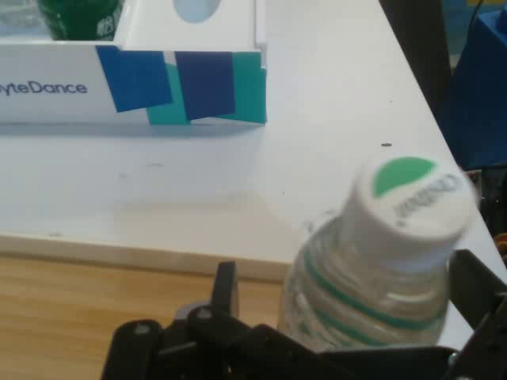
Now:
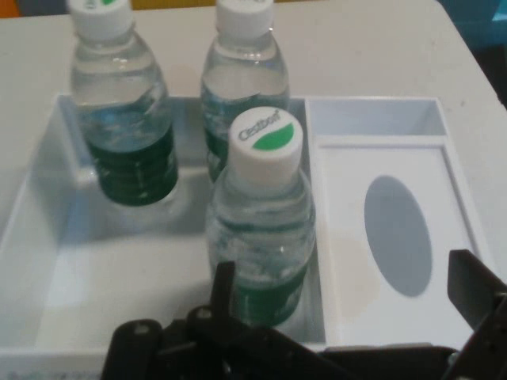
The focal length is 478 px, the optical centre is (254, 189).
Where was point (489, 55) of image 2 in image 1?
out of view
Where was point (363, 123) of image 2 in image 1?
out of view
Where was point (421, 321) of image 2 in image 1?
[195, 36]
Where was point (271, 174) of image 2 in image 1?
out of view
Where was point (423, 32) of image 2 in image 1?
out of view
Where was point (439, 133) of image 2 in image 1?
out of view
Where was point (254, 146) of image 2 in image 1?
out of view
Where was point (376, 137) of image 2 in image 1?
out of view
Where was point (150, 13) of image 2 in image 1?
out of view
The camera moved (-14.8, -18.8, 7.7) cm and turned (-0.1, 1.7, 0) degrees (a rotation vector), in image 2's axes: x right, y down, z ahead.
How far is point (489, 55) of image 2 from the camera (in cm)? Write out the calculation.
In image 1: out of view, so can't triangulate
Estimated depth ≈ 104.5 cm
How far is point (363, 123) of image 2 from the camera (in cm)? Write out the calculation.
In image 1: out of view, so can't triangulate
Estimated depth ≈ 39.5 cm
